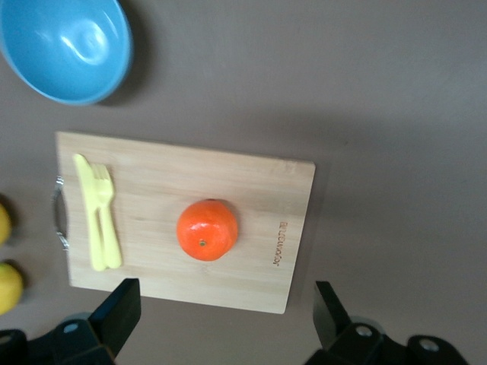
Question: If a camera held a short fixed distance away must tile images to capture a whole object, which of the wooden board at pixel 160,178 or the orange at pixel 207,228 would need more tiles?
1) the wooden board
2) the orange
Answer: 1)

Question: If each had a box made to fit it snugly and you swapped their boxes, which would not fit in its new box, the wooden board at pixel 160,178 or the orange at pixel 207,228?
1) the orange
2) the wooden board
Answer: 2)

